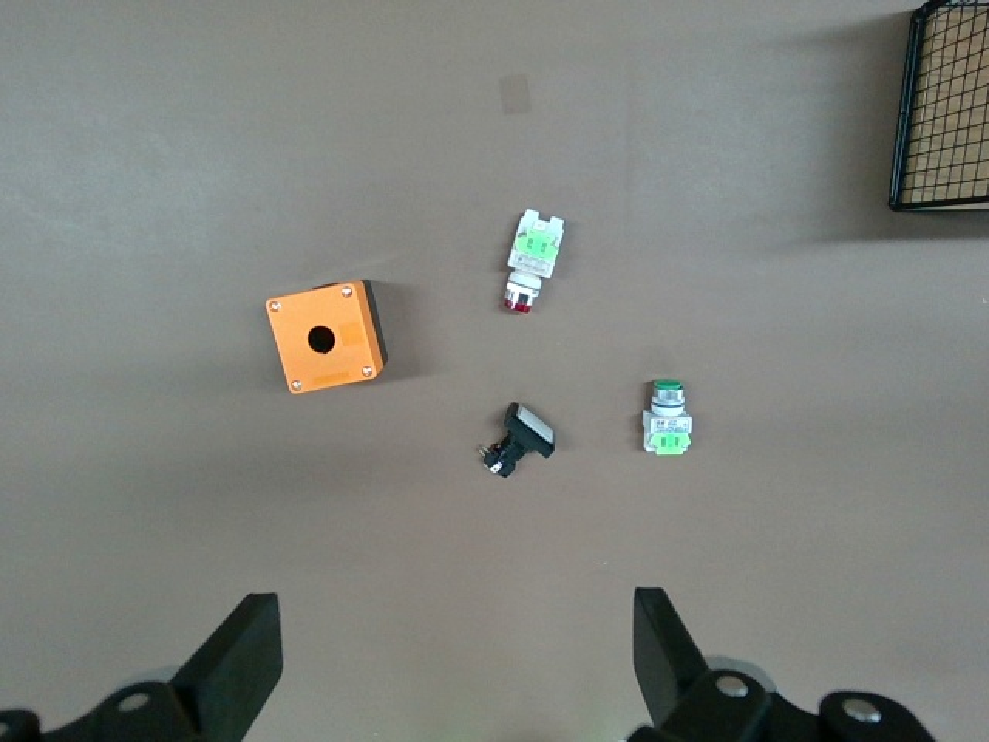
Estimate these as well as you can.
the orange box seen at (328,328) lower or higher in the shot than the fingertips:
higher
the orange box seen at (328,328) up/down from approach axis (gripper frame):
up by 7.4 centimetres
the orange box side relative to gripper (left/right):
left
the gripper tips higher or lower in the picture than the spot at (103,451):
lower
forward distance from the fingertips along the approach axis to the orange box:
31.7 centimetres
